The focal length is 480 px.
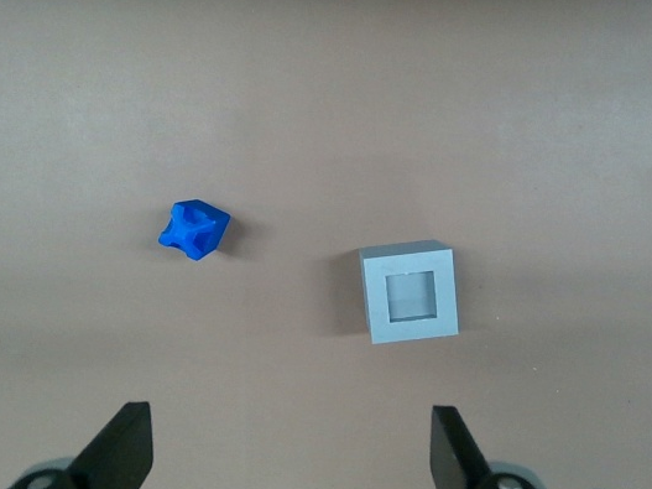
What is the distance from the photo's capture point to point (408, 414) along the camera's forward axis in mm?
581

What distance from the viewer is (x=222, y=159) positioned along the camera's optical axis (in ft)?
1.782

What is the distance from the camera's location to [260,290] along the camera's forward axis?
0.562m

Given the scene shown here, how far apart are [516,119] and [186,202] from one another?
378 millimetres

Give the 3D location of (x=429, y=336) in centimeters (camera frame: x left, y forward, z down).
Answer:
(-10.7, 49.0, 9.4)

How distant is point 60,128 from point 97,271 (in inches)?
6.62

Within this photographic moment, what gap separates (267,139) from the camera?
1.773 ft

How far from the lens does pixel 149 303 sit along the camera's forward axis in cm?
56.2

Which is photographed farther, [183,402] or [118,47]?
[183,402]

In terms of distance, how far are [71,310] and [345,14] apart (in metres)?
0.465

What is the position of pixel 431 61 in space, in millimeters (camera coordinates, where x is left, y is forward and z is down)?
(-118, 531, -206)

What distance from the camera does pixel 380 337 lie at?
0.489 metres

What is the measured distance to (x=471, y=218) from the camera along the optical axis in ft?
1.813

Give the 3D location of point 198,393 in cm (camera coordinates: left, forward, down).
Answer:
(15.4, 57.6, 17.9)

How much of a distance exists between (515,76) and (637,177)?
188 mm

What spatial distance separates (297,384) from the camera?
576 millimetres

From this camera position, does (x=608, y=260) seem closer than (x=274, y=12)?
No

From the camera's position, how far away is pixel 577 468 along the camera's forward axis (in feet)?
1.936

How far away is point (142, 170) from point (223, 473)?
0.379m

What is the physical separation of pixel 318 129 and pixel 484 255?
24.2 centimetres
